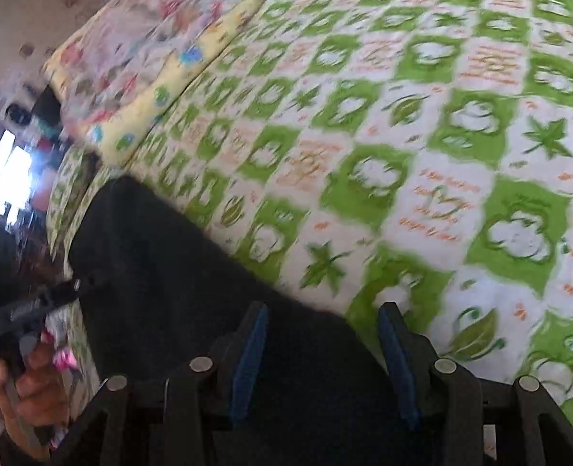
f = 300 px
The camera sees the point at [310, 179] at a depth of 0.167 m.
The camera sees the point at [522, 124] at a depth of 0.102 m.
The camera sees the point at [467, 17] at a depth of 0.137 m.
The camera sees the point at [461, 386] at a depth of 0.060 m.
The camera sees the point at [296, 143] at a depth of 0.185 m.
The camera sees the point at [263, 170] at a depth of 0.193 m.
